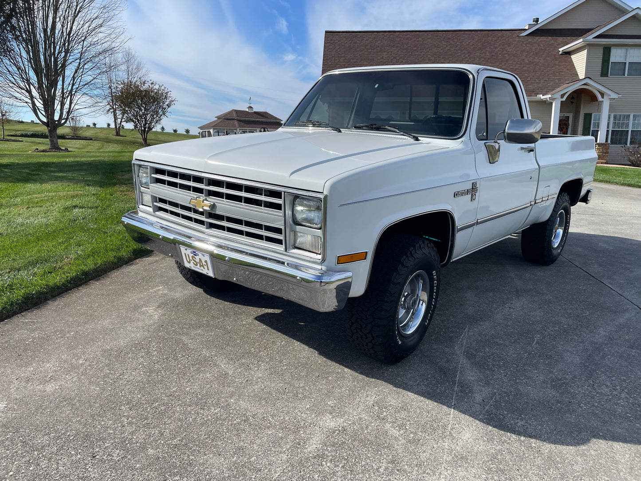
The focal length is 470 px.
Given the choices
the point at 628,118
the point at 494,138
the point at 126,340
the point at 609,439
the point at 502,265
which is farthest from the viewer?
the point at 628,118

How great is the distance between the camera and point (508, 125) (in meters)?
3.80

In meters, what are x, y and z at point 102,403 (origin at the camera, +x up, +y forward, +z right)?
(-0.94, 2.74, -1.26)

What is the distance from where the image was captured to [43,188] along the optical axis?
418 inches

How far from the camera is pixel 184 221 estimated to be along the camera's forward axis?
11.2 feet

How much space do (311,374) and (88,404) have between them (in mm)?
1333

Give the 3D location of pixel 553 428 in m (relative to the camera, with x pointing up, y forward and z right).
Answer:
(-1.04, 2.61, 1.28)

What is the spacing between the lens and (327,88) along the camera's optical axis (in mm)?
4559

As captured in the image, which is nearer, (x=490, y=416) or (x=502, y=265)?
(x=490, y=416)

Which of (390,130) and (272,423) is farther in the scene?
(390,130)

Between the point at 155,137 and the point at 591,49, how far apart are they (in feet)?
142

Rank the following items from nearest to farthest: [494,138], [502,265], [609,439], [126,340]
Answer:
1. [609,439]
2. [126,340]
3. [494,138]
4. [502,265]

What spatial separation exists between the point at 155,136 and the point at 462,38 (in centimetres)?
4241

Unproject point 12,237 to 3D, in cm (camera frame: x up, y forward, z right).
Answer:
(4, 623, -405)

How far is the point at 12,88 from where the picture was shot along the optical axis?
2498cm

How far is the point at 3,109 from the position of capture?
36.9 metres

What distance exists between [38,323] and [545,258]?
518 centimetres

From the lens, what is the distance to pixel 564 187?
19.0 ft

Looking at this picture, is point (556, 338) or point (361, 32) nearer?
point (556, 338)

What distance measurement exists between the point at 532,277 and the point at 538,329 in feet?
4.84

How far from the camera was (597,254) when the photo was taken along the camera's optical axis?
616 centimetres

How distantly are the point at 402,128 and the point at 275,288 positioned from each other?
191 centimetres

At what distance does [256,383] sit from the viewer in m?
2.98
